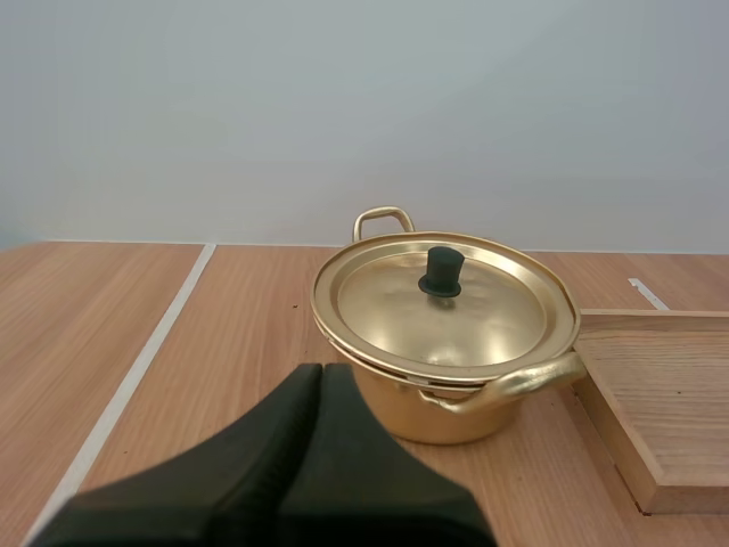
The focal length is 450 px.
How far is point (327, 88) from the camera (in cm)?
41.0
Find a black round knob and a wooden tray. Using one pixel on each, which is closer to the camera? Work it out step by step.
Black round knob: pixel (439, 282), depth ≈ 27.6 cm
Wooden tray: pixel (654, 392), depth ≈ 30.5 cm
Depths: 27.6 < 30.5
Answer: black round knob
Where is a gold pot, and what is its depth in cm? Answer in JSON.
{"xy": [453, 325], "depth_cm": 25.8}
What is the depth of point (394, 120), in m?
0.43
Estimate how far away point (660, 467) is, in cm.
23.6
